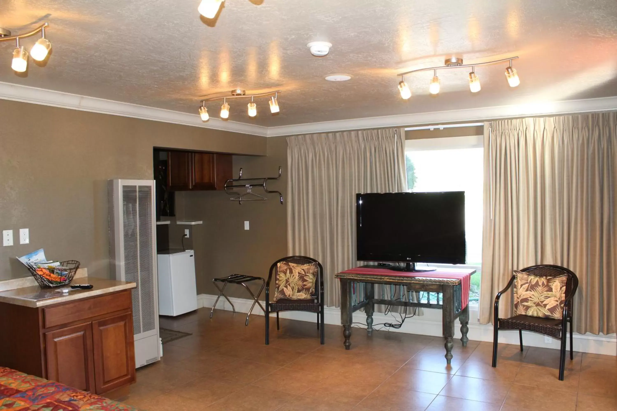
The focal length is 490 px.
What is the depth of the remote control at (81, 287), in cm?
354.9
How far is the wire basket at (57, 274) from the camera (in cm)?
351.8
